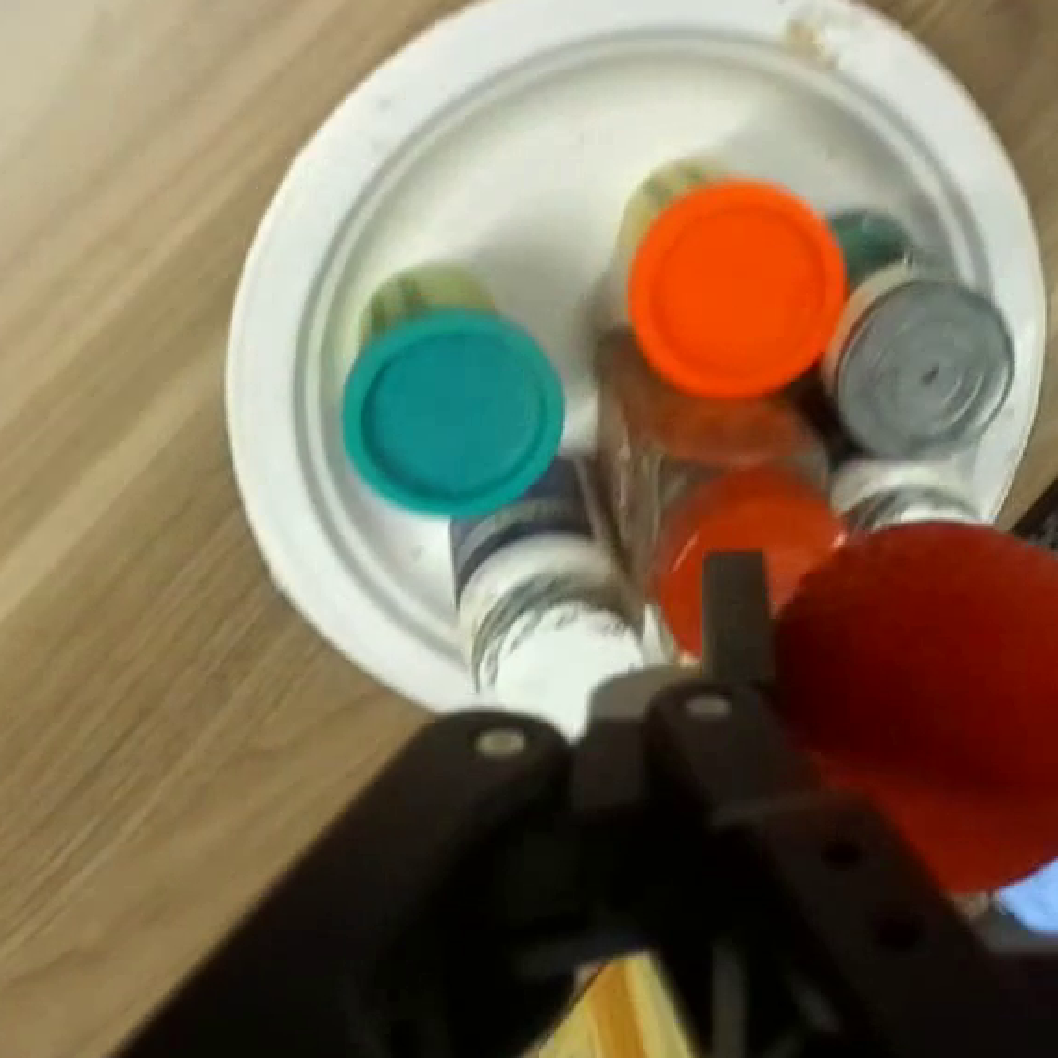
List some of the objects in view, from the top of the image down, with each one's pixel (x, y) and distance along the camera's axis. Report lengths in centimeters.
1. orange lidded bottle: [736, 288], 31.0 cm
2. orange lidded bottle: [686, 478], 29.2 cm
3. white lidded bottle: [543, 617], 30.6 cm

